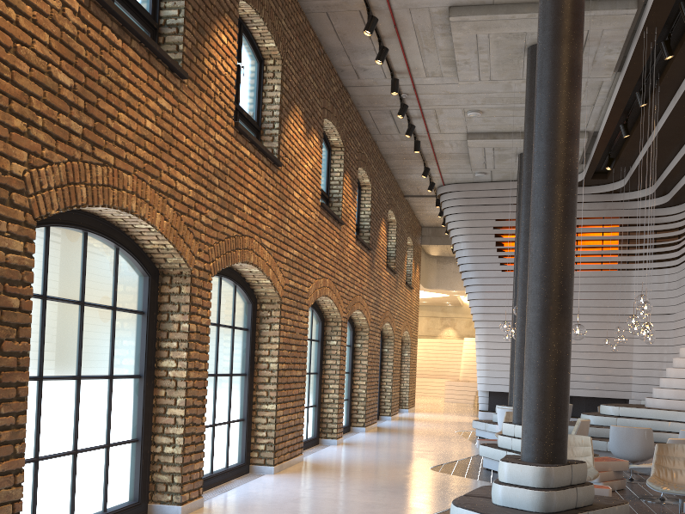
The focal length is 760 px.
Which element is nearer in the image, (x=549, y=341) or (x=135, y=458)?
(x=549, y=341)

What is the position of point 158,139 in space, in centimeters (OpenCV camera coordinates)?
(-148, -93, 632)

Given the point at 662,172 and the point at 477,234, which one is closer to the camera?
the point at 662,172

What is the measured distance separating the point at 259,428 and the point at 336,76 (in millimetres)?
6060

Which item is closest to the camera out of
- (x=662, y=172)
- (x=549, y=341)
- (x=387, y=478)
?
(x=549, y=341)

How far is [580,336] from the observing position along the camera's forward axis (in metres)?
7.66

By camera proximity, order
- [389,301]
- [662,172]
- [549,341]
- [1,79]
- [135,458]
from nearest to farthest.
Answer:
[1,79]
[549,341]
[135,458]
[662,172]
[389,301]

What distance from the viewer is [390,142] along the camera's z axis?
53.7ft

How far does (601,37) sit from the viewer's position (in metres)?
10.6

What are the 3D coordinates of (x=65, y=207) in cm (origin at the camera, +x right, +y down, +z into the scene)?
(-178, -31, 501)

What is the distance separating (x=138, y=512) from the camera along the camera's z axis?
653 cm

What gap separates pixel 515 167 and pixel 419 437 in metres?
6.45

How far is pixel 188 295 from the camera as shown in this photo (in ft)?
22.7

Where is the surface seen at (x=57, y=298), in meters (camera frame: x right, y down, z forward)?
(-2.05, 0.30, 5.48)

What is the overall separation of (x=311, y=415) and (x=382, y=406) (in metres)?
7.18

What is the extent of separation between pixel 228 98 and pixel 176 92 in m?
1.29

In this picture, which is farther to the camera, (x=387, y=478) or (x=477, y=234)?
(x=477, y=234)

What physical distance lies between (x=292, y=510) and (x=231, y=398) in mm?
2213

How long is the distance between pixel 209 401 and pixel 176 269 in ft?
6.59

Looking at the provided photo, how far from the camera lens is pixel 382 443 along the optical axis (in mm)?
13752

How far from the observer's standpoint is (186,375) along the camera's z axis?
22.3 ft

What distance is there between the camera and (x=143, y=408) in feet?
21.9

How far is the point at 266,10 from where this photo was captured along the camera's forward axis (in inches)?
359
